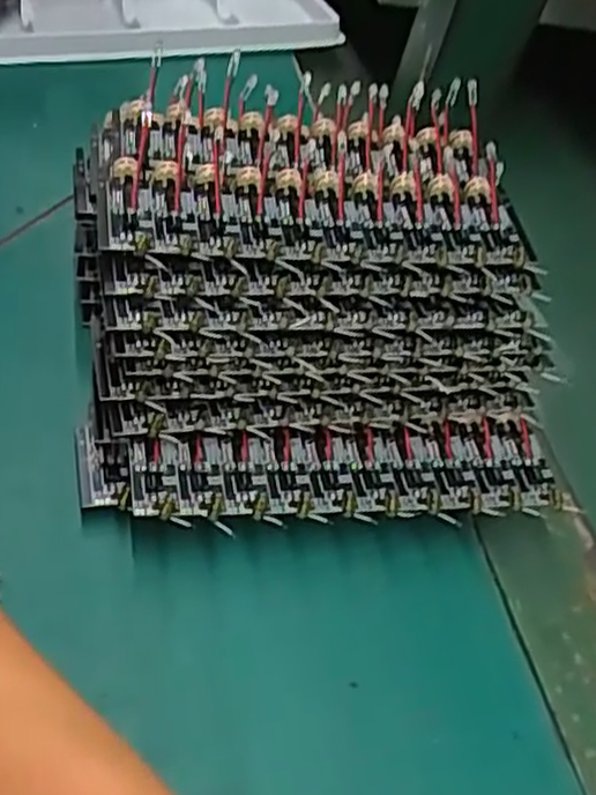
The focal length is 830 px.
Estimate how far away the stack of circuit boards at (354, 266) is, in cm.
32.6
